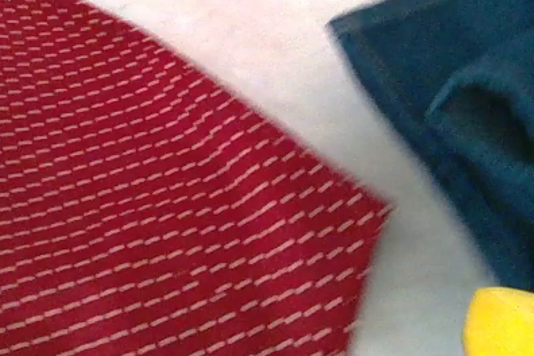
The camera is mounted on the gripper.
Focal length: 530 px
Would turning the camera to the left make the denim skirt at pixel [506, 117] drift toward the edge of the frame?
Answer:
yes
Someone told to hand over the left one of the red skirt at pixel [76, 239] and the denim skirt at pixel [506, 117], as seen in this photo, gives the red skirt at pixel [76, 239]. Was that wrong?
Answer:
no
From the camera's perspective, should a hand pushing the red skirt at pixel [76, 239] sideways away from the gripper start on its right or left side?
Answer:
right
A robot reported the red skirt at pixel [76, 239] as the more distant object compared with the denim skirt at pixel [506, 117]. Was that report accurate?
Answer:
yes
